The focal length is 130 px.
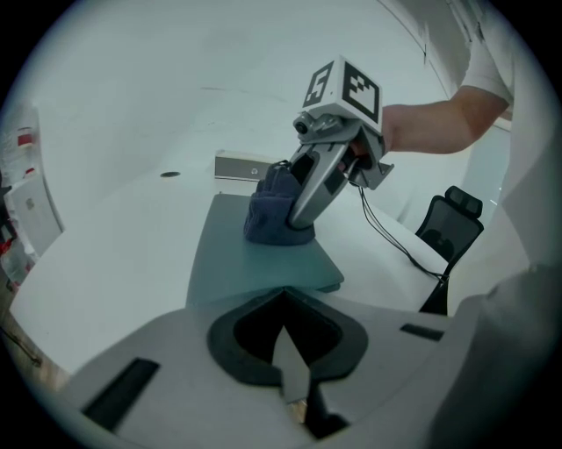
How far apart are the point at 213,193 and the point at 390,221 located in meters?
0.586

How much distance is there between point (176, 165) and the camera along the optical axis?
41.9 centimetres

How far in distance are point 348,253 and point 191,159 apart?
1.946 feet

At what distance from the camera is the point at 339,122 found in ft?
0.348

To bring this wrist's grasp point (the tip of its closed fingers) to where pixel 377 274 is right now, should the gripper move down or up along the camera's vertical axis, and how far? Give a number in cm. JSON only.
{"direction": "down", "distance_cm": 2.6}

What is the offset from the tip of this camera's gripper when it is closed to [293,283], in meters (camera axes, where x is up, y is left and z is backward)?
(-0.008, -0.004, -0.016)

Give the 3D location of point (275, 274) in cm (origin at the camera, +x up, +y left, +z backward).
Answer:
(-5.3, 0.7, -12.9)

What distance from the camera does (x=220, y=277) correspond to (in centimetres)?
11.7

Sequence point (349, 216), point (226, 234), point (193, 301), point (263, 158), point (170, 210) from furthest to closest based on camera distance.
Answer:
point (263, 158), point (349, 216), point (170, 210), point (226, 234), point (193, 301)

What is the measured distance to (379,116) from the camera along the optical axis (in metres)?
0.093

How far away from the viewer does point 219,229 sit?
15.9cm

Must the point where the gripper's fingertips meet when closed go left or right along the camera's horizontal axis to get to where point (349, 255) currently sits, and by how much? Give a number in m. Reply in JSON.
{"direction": "right", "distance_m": 0.101}

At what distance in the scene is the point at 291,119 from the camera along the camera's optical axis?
1.501 ft

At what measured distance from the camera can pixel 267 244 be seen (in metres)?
0.149

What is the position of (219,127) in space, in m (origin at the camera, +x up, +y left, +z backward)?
(0.356, 0.230, -0.405)

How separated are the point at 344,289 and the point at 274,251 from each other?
0.315 feet

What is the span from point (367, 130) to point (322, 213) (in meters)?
0.229

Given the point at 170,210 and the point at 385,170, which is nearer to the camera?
the point at 385,170

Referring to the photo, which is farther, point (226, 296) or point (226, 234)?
point (226, 234)

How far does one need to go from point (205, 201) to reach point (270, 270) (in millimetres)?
203

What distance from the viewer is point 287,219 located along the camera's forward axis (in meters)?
0.140

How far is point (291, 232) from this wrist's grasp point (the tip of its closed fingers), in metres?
0.057

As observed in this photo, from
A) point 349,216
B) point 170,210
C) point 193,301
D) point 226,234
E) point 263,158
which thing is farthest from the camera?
point 263,158

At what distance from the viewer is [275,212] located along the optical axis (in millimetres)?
134

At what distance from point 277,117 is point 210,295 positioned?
23.19 inches

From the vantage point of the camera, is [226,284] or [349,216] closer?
[226,284]

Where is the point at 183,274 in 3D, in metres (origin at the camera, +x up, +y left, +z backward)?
(-0.051, 0.098, -0.109)
